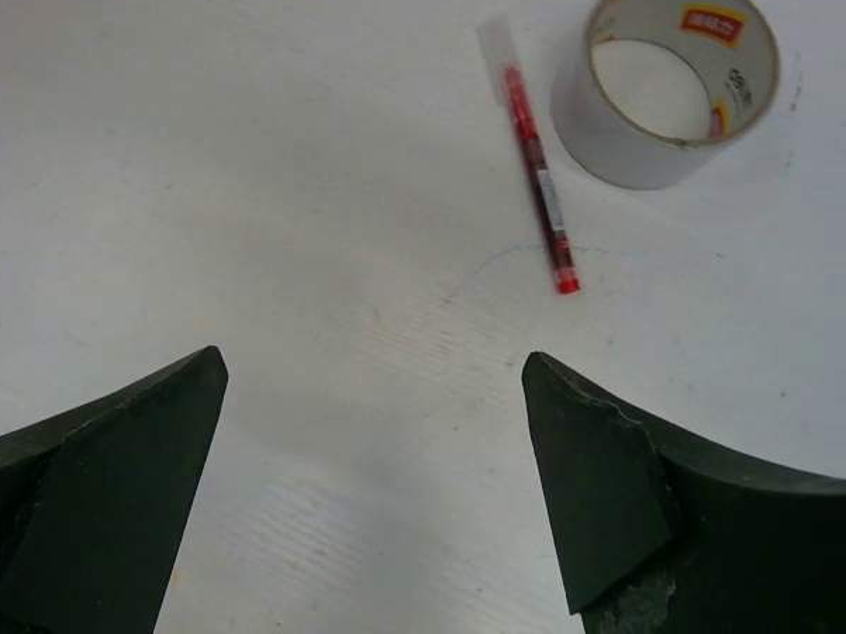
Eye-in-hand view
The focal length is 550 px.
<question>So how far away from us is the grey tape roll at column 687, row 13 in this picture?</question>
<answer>Approximately 0.250m.</answer>
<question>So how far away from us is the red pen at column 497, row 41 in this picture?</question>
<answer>Approximately 0.275m.</answer>
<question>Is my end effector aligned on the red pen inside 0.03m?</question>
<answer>Nope.</answer>
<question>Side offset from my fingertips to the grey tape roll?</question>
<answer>My estimate is 0.139m to the right.</answer>
